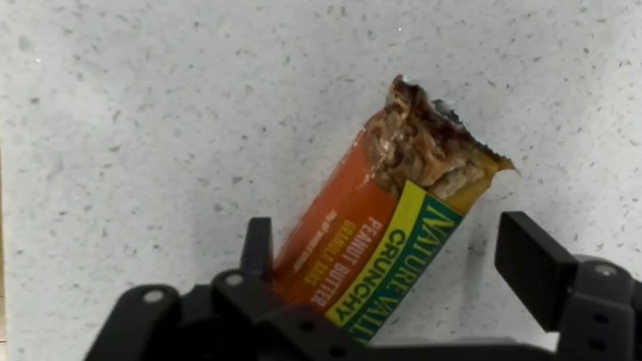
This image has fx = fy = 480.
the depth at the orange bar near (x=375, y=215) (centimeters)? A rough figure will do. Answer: Estimated at 15 cm.
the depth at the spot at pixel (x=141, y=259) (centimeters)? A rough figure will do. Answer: Estimated at 16 cm.
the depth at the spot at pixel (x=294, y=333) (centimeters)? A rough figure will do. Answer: Estimated at 9 cm.
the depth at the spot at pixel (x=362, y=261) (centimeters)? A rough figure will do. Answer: Estimated at 15 cm.
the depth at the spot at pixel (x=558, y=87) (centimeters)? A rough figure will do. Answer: Estimated at 18 cm.
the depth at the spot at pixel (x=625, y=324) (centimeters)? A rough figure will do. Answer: Estimated at 9 cm.
